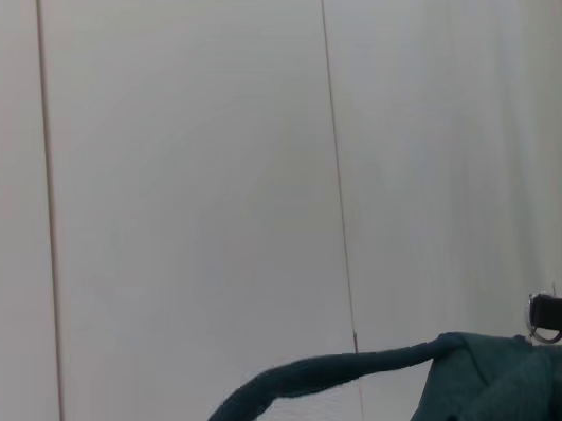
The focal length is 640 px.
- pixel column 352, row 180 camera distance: 74 cm
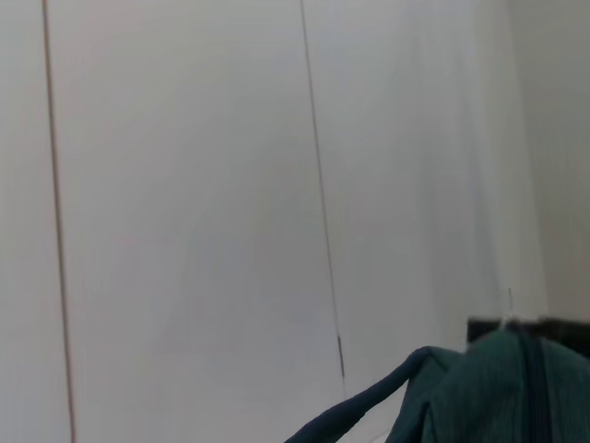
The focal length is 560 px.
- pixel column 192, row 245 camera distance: 53 cm
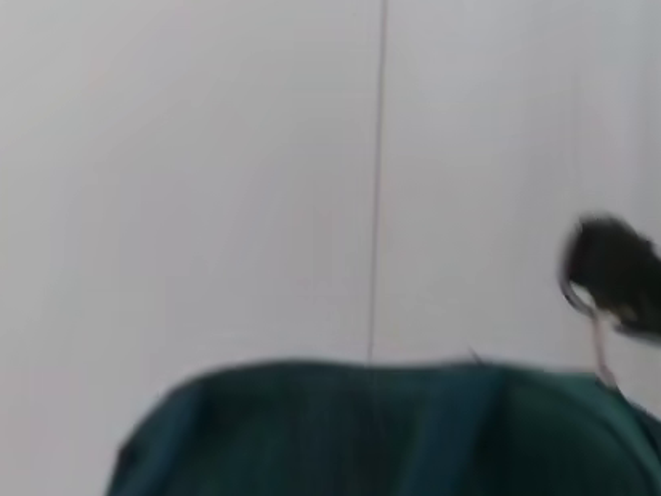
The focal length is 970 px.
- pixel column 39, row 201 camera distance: 50 cm
